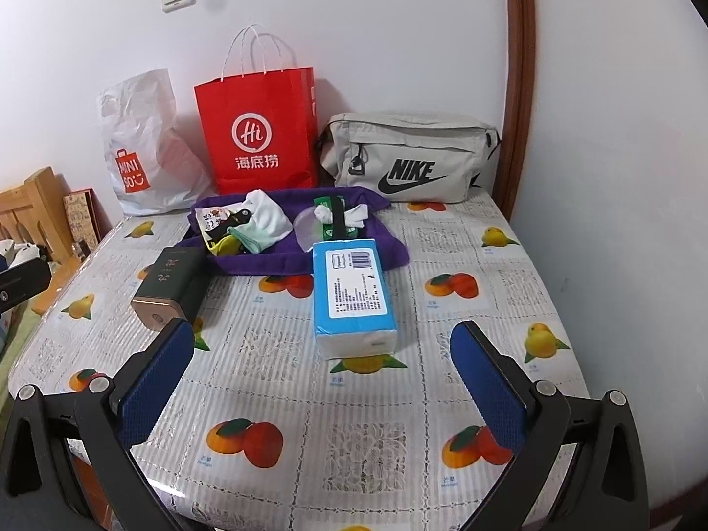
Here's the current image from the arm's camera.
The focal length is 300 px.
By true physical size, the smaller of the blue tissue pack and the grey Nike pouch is the blue tissue pack.
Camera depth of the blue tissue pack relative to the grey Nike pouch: closer.
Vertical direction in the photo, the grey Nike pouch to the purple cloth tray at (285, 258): down.
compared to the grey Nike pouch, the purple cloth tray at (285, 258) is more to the left in this shot.
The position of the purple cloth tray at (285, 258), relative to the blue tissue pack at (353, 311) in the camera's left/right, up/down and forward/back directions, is 8.9 centimetres left, 5.0 centimetres up and 12.1 centimetres forward.
